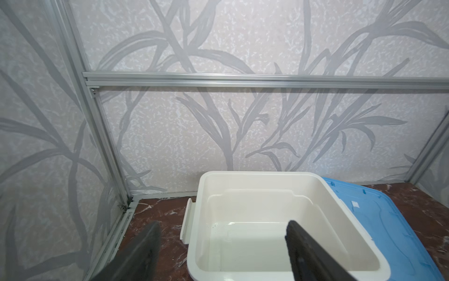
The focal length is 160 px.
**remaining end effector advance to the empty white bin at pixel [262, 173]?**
11.3 in

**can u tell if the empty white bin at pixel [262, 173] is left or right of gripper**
right

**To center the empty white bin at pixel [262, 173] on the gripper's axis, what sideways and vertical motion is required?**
4.4 in right; 7.3 in down

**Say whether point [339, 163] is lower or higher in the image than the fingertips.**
higher

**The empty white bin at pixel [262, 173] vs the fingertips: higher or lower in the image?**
higher

